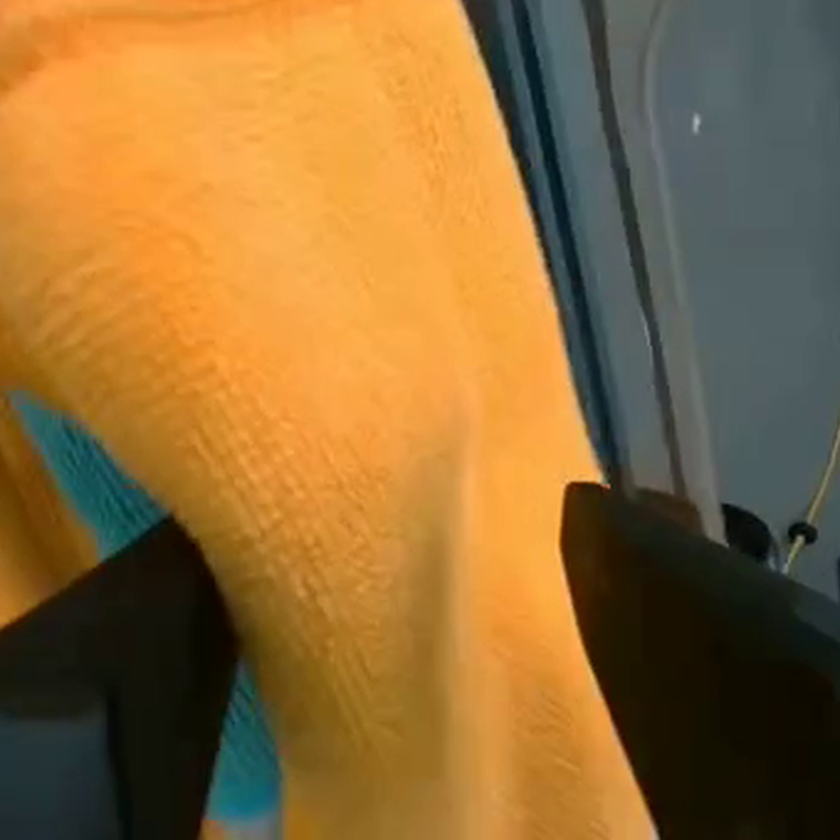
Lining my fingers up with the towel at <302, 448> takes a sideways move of 14 mm to the left.
